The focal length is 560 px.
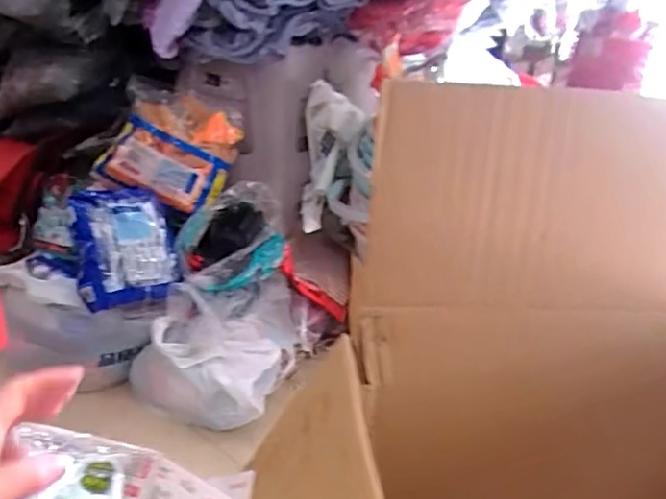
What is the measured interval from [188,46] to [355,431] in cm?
91.3

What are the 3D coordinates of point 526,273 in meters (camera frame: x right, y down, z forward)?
(0.194, 0.024, 0.565)

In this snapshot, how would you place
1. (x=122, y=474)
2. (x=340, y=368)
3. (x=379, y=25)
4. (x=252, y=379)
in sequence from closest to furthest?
(x=340, y=368) < (x=122, y=474) < (x=252, y=379) < (x=379, y=25)

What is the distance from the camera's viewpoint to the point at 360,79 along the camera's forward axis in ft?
4.492

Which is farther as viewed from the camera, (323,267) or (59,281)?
(323,267)

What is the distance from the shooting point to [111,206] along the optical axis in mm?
1050

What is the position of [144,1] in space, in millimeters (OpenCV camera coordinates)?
(-385, -508, 1151)

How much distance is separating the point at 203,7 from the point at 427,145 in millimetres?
749

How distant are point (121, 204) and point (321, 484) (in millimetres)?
763

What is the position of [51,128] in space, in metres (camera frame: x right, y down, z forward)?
(-0.656, -0.283, 1.312)

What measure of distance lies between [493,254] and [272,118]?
87.8cm

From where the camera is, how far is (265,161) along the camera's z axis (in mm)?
1286

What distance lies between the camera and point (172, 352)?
3.401ft

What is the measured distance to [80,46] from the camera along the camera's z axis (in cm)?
133.2

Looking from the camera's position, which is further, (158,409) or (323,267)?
(323,267)

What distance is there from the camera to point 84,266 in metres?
1.033

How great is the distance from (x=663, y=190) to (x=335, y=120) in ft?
2.643

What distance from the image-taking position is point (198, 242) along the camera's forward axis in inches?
44.27

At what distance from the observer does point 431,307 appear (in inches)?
22.49

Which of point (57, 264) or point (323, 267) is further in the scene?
point (323, 267)

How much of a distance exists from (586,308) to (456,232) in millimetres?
162

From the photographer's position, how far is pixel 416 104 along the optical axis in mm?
481

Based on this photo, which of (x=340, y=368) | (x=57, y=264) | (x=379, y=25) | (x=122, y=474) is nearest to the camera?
(x=340, y=368)
